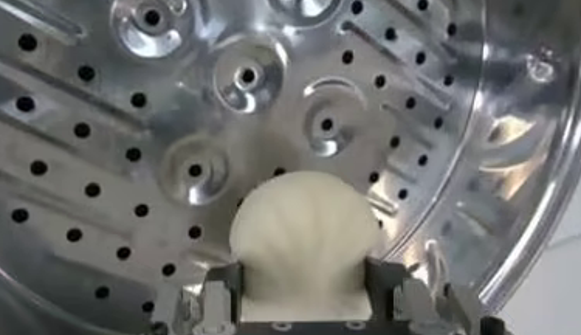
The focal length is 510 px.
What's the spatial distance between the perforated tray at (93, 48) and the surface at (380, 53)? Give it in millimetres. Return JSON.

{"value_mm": 140}

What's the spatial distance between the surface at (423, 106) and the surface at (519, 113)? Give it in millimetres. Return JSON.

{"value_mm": 49}

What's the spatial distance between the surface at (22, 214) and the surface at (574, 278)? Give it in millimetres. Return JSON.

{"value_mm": 576}

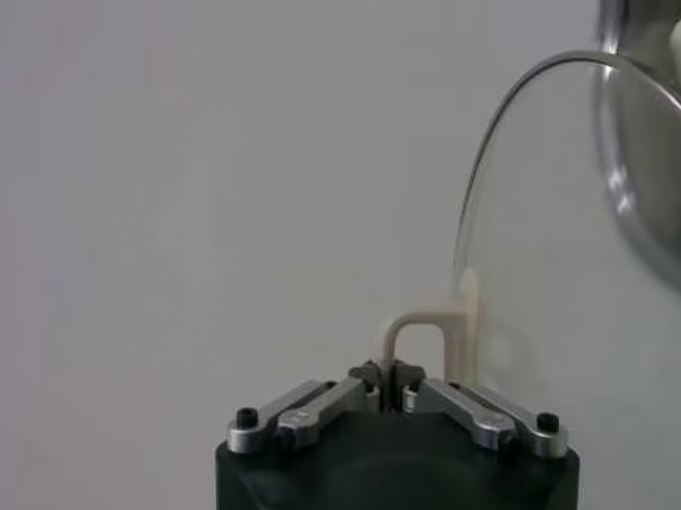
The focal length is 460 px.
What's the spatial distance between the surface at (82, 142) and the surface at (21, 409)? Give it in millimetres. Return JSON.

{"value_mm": 305}

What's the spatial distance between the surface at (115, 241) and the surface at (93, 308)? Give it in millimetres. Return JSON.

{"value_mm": 78}

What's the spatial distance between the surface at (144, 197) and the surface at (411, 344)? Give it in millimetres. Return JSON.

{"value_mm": 327}

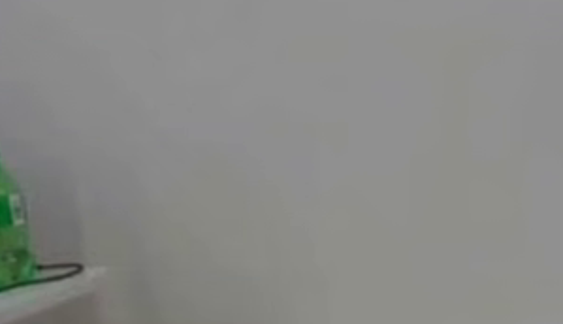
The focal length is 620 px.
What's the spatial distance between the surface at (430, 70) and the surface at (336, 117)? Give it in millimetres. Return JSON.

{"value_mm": 127}

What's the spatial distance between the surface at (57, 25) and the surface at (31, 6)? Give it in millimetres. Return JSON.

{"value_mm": 50}

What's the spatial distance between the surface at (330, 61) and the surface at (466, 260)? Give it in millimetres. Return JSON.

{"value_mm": 289}

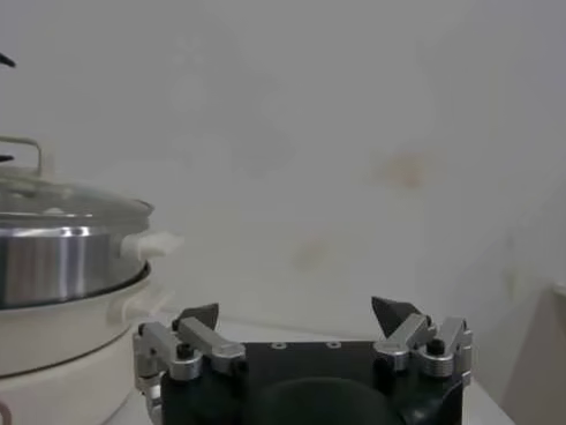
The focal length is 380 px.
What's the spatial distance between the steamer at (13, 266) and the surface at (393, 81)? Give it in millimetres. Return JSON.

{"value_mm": 616}

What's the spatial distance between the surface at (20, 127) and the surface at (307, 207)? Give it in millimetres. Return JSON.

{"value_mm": 567}

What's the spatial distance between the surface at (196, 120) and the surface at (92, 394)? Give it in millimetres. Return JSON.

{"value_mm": 499}

